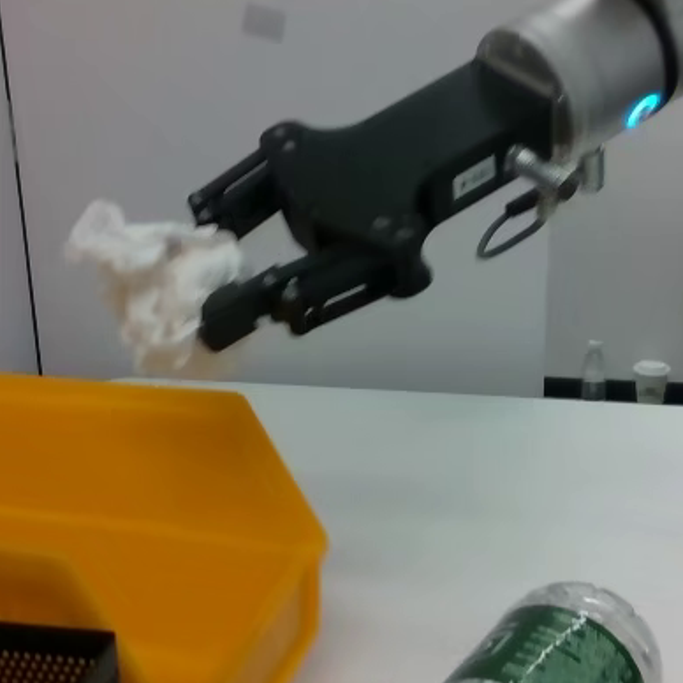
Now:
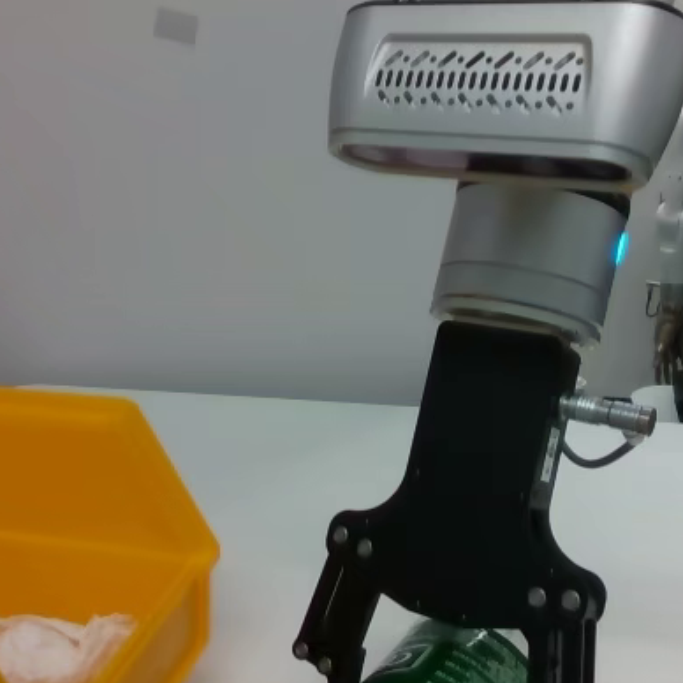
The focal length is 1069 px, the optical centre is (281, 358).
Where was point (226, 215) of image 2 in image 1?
hidden
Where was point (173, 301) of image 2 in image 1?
hidden
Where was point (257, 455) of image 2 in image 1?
[351, 446]
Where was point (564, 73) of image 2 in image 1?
moved
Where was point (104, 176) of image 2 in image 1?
[194, 172]
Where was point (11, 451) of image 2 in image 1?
[124, 445]
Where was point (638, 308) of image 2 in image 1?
out of view
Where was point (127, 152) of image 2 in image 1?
[216, 148]
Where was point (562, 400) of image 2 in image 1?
moved
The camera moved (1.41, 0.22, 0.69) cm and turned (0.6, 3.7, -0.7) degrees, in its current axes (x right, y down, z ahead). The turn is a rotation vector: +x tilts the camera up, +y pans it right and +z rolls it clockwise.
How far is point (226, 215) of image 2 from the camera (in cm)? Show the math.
Same point in image 1: hidden, so can't triangulate
Depth ≈ 79.2 cm
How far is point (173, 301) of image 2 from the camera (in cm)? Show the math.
Same point in image 1: hidden, so can't triangulate
Depth ≈ 81.7 cm
